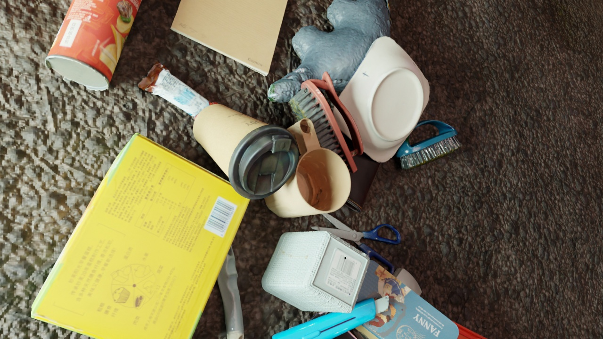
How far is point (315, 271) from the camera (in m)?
0.524
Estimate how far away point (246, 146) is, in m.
0.483
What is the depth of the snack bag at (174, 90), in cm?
56.7
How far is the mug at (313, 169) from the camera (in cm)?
58.9
